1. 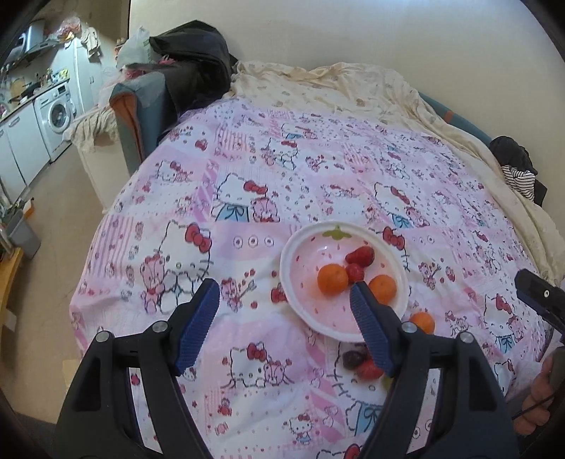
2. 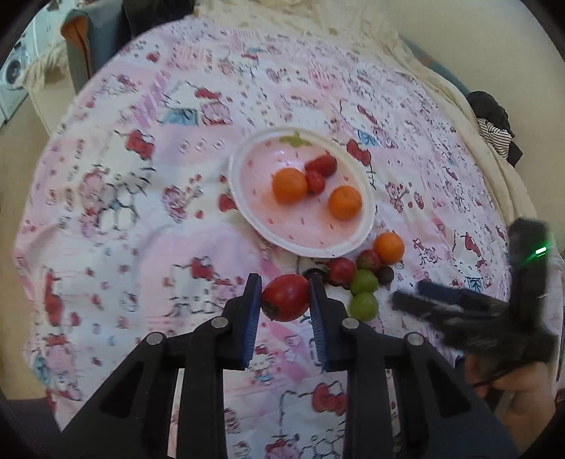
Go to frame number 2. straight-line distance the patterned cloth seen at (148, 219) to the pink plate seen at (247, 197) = 0.113 m
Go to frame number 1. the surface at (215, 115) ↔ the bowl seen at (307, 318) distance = 0.506 m
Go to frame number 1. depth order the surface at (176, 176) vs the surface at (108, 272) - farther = the surface at (176, 176)
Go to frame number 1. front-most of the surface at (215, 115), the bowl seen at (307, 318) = the bowl seen at (307, 318)
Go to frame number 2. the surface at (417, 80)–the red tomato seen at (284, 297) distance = 1.119 m
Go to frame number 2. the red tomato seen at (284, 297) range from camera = 0.112 m
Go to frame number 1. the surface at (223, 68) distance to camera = 0.846 m
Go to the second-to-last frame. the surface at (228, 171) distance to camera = 0.409 m
